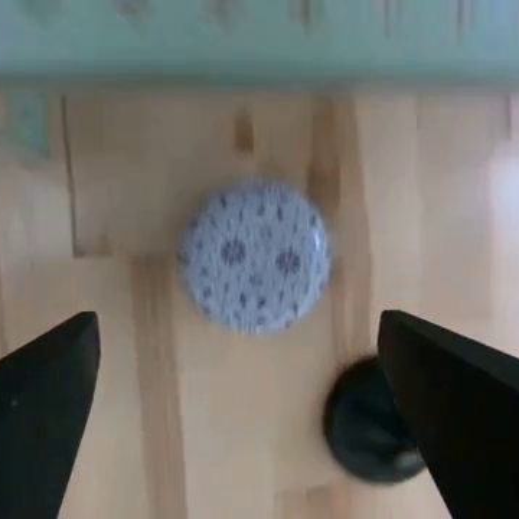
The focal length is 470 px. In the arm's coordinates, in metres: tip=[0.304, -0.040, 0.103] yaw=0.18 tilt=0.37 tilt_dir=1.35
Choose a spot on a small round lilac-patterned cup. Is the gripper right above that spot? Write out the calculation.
Small round lilac-patterned cup: at (255, 247)
Spot straight below the gripper: (205, 301)
Gap right in the image ≈ 0.019 m
Gap up in the image ≈ 0.021 m
Image right, in the arm's axes = (cos(yaw), sin(yaw)) = (cos(0.18), sin(0.18)) = (0.984, 0.179)
Image up, in the arm's axes = (-sin(yaw), cos(yaw)) = (-0.179, 0.984)
Move = gap right × image right + gap up × image up = 0.019 × (0.984, 0.179) + 0.021 × (-0.179, 0.984) = (0.015, 0.024) m
Goal = tip + move = (0.304, -0.040) + (0.015, 0.024) = (0.319, -0.016) m
Distance to move = √(0.015² + 0.024²) = 0.028 m
Lined up (within 0.02 m)? 0.028 ≥ 0.02, so no
